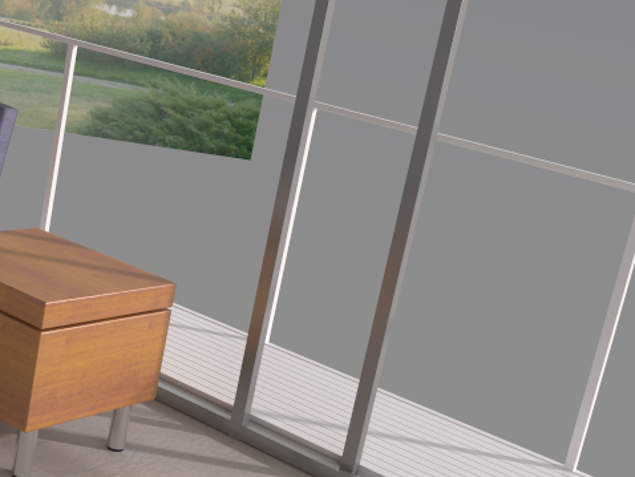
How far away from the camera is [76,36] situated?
2359cm

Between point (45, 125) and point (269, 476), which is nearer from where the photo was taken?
point (269, 476)

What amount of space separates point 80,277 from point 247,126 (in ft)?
71.6

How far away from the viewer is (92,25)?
931 inches

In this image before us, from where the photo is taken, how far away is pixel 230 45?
80.6 ft

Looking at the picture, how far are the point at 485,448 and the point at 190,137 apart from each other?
21.1m

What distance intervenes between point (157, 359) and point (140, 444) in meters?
0.32

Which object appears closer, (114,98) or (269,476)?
(269,476)

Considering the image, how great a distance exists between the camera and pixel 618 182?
158 inches

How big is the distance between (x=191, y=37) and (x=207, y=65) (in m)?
0.67

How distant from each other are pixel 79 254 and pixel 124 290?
36 cm

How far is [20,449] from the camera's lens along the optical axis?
330 cm

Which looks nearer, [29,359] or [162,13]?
[29,359]

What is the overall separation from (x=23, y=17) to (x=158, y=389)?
66.9 feet

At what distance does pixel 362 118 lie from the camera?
14.8 ft

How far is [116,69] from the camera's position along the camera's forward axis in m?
24.0

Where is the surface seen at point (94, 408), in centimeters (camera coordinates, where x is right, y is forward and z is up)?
(-66, 344, -51)

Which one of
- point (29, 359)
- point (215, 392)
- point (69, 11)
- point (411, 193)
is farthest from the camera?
point (69, 11)

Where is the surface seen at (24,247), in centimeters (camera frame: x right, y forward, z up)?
(-92, 364, -3)

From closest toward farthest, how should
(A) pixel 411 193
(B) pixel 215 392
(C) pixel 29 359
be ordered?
(C) pixel 29 359 < (A) pixel 411 193 < (B) pixel 215 392

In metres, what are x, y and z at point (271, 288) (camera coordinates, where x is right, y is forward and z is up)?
(-0.15, 3.86, -0.17)

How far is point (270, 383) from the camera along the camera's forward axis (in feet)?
14.4

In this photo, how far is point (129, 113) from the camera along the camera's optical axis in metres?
24.3
